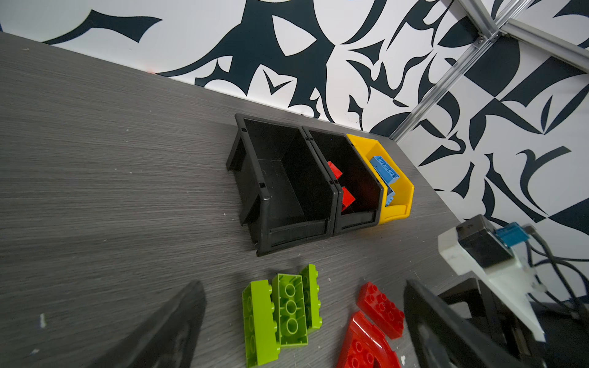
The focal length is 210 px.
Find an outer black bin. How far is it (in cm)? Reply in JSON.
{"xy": [287, 190], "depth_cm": 36.3}
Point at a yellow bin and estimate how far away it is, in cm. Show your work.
Position in the image: (369, 147)
Opposite edges: (372, 139), (401, 218)
Size in the image = √((401 - 372)² + (218 - 139)²) = 84 px
Actual size ≈ 18.5 cm
Distance = focal length · actual size / size in the image = 210 · 18.5 / 84 = 46.2 cm
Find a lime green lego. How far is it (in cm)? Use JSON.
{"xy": [309, 274], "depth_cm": 24.9}
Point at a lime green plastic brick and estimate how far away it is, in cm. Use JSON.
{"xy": [287, 284], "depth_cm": 23.6}
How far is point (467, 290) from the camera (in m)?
0.23
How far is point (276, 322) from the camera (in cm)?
20.7
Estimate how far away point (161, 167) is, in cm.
27.9
